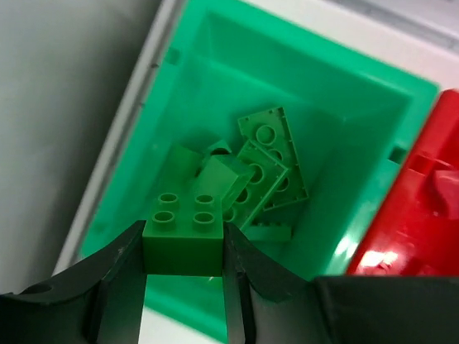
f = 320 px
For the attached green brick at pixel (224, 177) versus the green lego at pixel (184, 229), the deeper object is the attached green brick.
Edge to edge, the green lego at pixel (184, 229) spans 1.2 inches.
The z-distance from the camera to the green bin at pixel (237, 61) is 7.7 inches.
